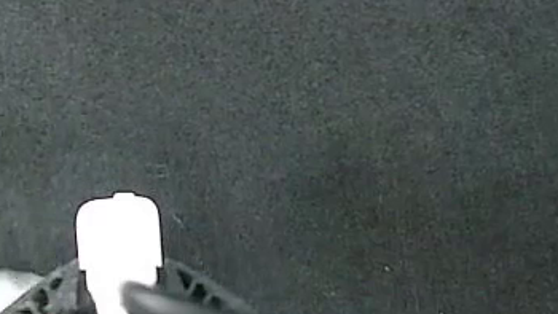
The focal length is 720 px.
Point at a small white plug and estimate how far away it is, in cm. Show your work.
Pixel: (118, 235)
Opposite edges: (78, 269), (162, 259)
Size in the image = sqrt((162 - 78)**2 + (269 - 259)**2) = 85 px
Actual size ~ 1.6 cm
Distance from the camera = focal length * actual size / size in the image = 720 * 1.6 / 85 = 13.6 cm
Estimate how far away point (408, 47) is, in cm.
22.7
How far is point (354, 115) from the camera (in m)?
0.222
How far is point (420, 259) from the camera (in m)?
0.207
